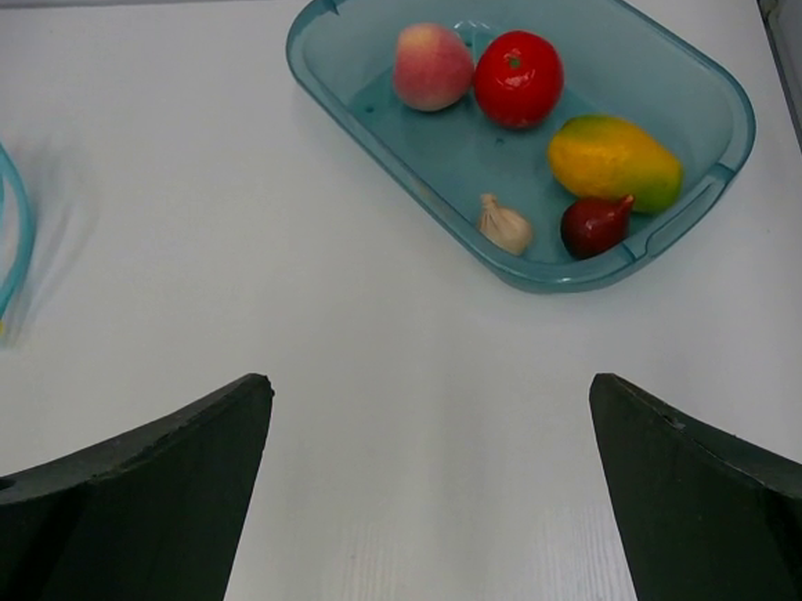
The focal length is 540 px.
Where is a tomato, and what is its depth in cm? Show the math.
Location: (520, 76)
Opposite edges: (492, 119), (545, 40)
Size in pixels = √((545 − 492)² + (119 − 40)²) = 95 px
True size ≈ 7.6 cm
Depth = focal length × true size / size in pixels = 540 × 7.6 / 95 = 43.2 cm
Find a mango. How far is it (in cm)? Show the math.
Location: (603, 156)
Opposite edges: (548, 145), (682, 177)
Size in pixels = √((682 − 548)² + (177 − 145)²) = 138 px
True size ≈ 10.6 cm
Depth = focal length × true size / size in pixels = 540 × 10.6 / 138 = 41.5 cm
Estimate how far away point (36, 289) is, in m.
0.468
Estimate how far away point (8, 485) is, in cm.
7.4
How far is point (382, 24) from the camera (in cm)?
51.9
